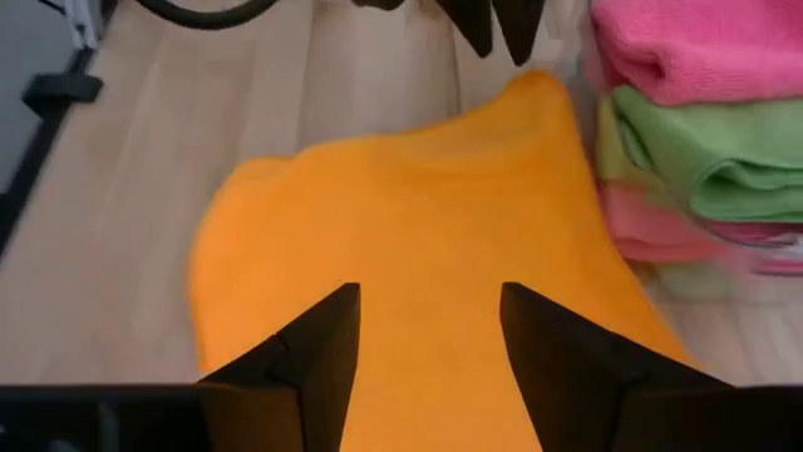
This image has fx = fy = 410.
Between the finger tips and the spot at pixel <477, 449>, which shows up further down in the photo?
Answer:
The spot at pixel <477, 449> is further down in the photo.
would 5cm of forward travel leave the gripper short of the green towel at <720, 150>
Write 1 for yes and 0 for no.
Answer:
1
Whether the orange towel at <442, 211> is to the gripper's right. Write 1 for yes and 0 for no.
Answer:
1
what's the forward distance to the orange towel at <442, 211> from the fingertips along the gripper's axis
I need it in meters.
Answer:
Estimated 0.193m.
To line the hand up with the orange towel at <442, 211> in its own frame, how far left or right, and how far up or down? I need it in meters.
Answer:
Move the gripper 0.021m to the right and 0.040m down.
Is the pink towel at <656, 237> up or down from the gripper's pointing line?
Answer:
To aim directly at the pink towel at <656, 237>, the end effector must shift, in its own frame, down.
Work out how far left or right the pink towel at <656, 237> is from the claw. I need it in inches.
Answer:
From here, 5.7in to the right.
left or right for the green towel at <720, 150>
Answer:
Right!
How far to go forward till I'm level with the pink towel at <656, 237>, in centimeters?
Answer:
About 12.9cm, forward only.
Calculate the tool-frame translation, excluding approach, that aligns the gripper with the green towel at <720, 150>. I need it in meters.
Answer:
The sideways and vertical offset from the gripper's axis to the green towel at <720, 150> is 0.157m to the right and 0.020m up.
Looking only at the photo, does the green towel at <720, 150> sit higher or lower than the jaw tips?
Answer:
In the photo, the green towel at <720, 150> appears higher than the jaw tips.
